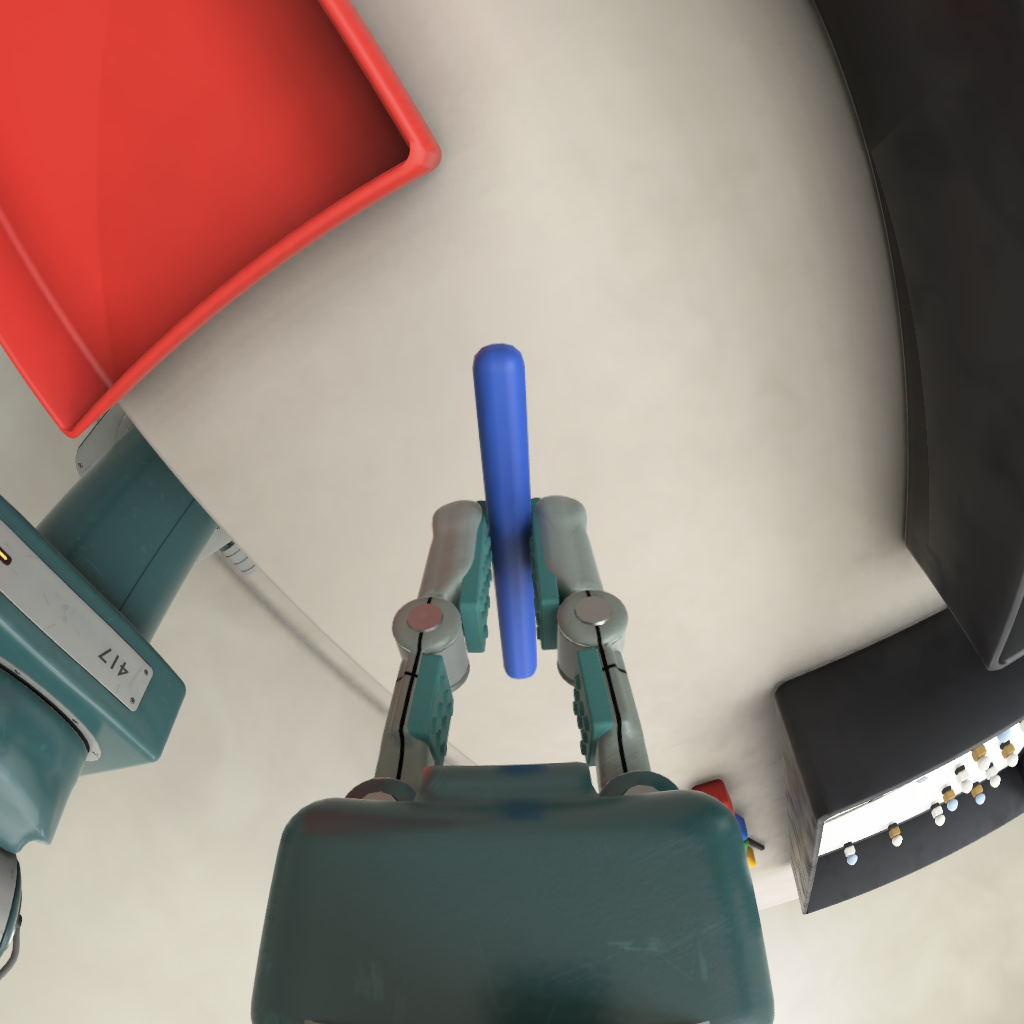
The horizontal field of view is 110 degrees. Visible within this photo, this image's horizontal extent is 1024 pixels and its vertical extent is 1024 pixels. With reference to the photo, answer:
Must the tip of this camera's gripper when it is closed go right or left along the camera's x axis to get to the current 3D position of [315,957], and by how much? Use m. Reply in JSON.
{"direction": "left", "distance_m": 0.020}

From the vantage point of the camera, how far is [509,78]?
162mm

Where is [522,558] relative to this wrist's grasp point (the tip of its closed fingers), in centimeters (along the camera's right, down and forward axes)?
(0.3, 0.1, 0.4)

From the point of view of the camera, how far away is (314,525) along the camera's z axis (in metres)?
0.29

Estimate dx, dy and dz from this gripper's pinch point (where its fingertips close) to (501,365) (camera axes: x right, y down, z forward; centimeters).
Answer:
(-0.2, -3.6, -2.5)

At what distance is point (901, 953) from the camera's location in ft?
4.16

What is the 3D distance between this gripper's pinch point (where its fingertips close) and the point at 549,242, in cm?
15.1

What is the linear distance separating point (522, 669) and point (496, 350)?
0.303 feet

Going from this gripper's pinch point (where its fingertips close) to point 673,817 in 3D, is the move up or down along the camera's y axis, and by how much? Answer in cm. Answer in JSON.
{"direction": "down", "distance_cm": 2.5}

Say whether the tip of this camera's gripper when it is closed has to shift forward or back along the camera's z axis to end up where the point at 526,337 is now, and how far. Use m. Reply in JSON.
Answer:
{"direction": "forward", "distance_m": 0.112}

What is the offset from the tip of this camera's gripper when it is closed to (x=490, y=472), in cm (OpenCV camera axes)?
(-0.4, -1.8, -1.0)

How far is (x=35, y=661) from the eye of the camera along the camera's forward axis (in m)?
0.24

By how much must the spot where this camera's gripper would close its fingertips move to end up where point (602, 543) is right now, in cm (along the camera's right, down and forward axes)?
(5.3, 0.9, 18.5)

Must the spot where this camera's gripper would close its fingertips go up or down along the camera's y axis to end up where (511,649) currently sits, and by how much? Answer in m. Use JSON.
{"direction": "down", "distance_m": 0.028}

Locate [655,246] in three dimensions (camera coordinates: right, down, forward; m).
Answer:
(0.062, -0.115, 0.205)

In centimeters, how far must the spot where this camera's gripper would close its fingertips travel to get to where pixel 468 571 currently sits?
1.7

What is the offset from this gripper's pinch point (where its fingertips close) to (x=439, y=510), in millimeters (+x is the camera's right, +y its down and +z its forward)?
(-16, -10, 1)

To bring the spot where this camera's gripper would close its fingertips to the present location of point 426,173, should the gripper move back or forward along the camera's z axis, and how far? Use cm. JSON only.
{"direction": "forward", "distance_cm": 6.0}
